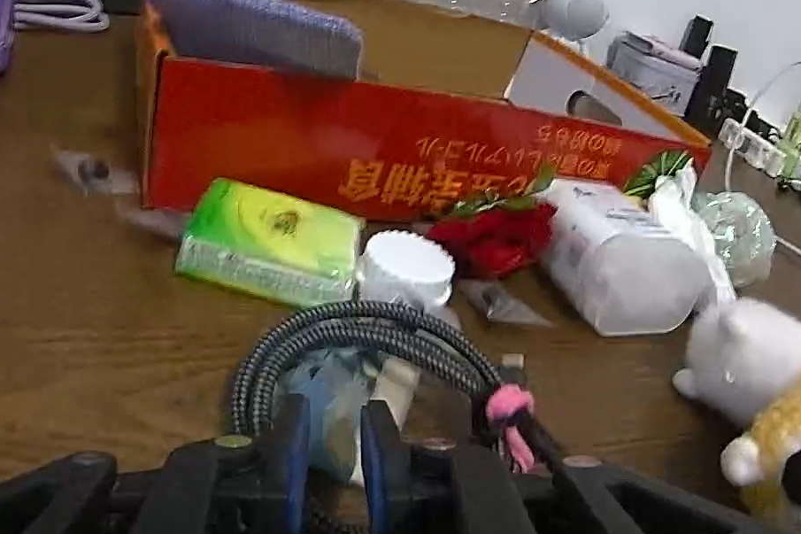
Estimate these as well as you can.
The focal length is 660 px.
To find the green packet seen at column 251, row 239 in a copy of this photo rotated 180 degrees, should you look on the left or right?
right
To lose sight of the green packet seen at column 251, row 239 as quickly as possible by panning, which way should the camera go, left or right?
right
